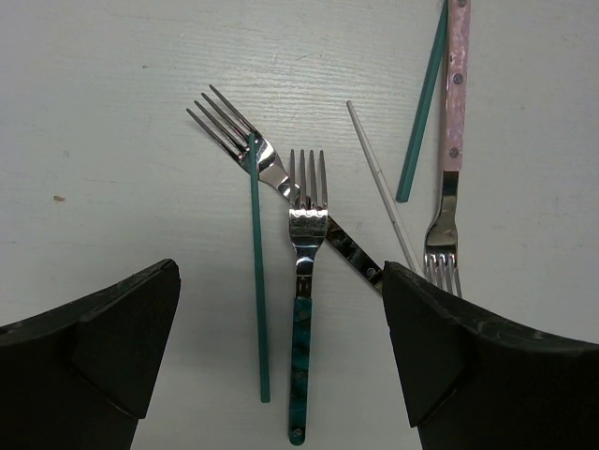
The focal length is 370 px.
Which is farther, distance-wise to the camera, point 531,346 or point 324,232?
point 324,232

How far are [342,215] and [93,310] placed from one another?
0.602 feet

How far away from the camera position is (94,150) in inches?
9.20

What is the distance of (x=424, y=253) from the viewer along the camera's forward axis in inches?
10.21

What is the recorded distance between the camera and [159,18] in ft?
0.74

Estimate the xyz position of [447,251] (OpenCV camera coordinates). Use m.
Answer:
(0.109, 0.016, 0.258)

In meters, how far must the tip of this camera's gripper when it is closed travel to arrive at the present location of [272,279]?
0.11

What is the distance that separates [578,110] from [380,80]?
142 mm

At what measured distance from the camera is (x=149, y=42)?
226 millimetres

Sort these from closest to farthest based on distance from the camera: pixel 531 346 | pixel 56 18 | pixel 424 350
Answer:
pixel 531 346
pixel 424 350
pixel 56 18

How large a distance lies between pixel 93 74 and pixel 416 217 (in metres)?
0.23

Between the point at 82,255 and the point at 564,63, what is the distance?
0.35 metres

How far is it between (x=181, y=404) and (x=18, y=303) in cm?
13.1

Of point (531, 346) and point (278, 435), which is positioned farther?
point (278, 435)

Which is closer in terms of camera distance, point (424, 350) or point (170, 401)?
point (424, 350)

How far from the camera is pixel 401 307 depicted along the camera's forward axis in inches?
4.79

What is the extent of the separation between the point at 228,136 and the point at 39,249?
0.15 m

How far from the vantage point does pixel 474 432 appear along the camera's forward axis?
77 millimetres

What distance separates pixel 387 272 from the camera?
144 mm

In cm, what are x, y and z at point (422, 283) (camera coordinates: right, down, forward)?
(4.1, 1.7, 11.5)

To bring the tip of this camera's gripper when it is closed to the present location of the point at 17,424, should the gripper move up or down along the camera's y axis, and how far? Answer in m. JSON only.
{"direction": "down", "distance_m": 0.019}

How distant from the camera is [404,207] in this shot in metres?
0.25

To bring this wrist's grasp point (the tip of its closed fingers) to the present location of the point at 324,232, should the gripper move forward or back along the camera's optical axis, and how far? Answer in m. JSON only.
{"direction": "forward", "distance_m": 0.088}

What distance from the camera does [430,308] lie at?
0.10m

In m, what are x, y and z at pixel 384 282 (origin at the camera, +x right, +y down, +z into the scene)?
(0.037, 0.022, 0.149)

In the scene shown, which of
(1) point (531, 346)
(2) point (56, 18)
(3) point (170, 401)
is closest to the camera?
(1) point (531, 346)

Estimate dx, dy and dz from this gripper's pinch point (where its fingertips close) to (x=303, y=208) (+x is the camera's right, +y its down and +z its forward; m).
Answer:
(0.013, -0.030, 0.087)
